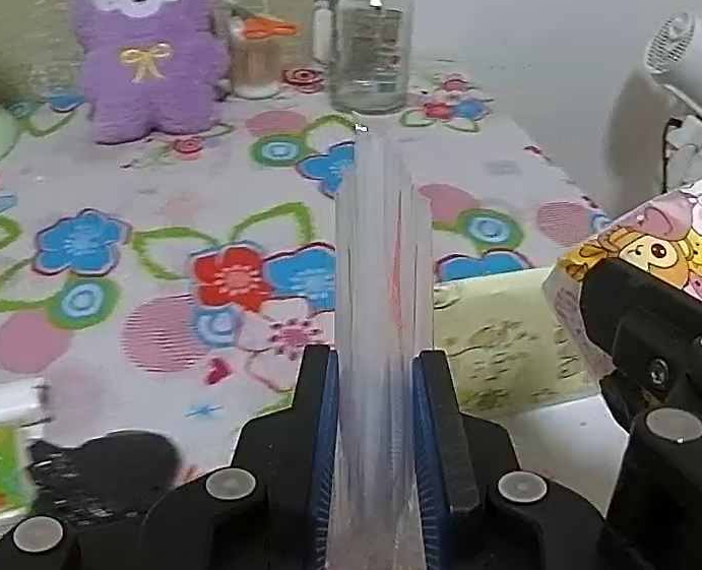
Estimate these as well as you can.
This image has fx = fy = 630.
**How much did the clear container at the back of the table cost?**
Can't tell from the photo.

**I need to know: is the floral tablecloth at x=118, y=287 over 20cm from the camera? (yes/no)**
Yes

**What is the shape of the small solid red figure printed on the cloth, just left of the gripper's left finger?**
It is shaped like a heart.

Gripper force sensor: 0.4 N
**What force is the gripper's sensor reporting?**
The gripper force sensor reports 0.4 N.

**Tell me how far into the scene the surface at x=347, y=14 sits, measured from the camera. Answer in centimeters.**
Approximately 52.8cm

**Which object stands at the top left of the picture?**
It is a purple plush toy with a bow on its front.

